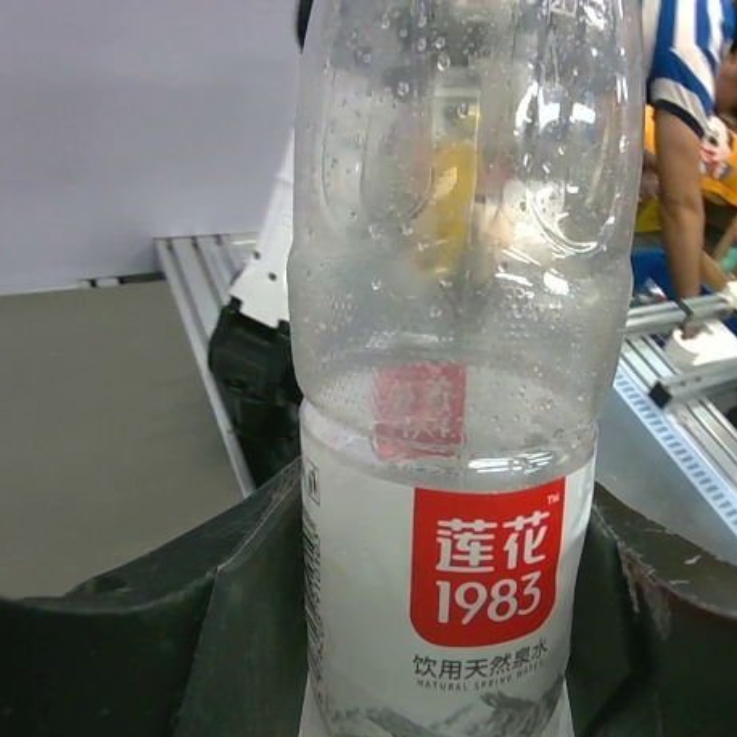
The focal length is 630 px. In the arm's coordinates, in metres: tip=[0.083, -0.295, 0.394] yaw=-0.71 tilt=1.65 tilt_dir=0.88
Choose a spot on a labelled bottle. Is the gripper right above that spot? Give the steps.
Labelled bottle: pixel (467, 132)
Going straight down, the gripper lands at: (435, 468)
Gap right in the picture: about -0.013 m (measured parallel to the ground, though from here the point appears right of the landing spot)
Gap up in the picture: about -0.016 m (measured parallel to the ground, though from here the point appears above the landing spot)
Picture right, in the arm's axes = (cos(yaw), sin(yaw)) = (cos(-0.71), sin(-0.71)) = (0.758, -0.652)
Picture up, in the arm's axes = (-sin(yaw), cos(yaw)) = (0.652, 0.758)
Move = gap right * picture right + gap up * picture up = -0.013 * (0.758, -0.652) + (-0.016) * (0.652, 0.758) = (-0.020, -0.004) m
Goal = tip + move = (0.083, -0.295) + (-0.020, -0.004) = (0.063, -0.299) m
Distance to move = sqrt((-0.020)^2 + (-0.004)^2) = 0.02040 m
Lined up (within 0.02 m)? 0.02040 >= 0.02, so no
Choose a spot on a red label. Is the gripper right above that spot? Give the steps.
Red label: pixel (485, 547)
Going straight down, the gripper lands at: (435, 468)
Gap right in the picture: about -0.001 m
Gap up in the picture: about -0.046 m
Picture right, in the arm's axes = (cos(yaw), sin(yaw)) = (cos(-0.71), sin(-0.71)) = (0.758, -0.652)
Picture up, in the arm's axes = (-sin(yaw), cos(yaw)) = (0.652, 0.758)
Move = gap right * picture right + gap up * picture up = -0.001 * (0.758, -0.652) + (-0.046) * (0.652, 0.758) = (-0.031, -0.034) m
Goal = tip + move = (0.083, -0.295) + (-0.031, -0.034) = (0.052, -0.329) m
Distance to move = sqrt((-0.031)^2 + (-0.034)^2) = 0.046 m
Lined up (within 0.02 m)? 0.046 >= 0.02, so no
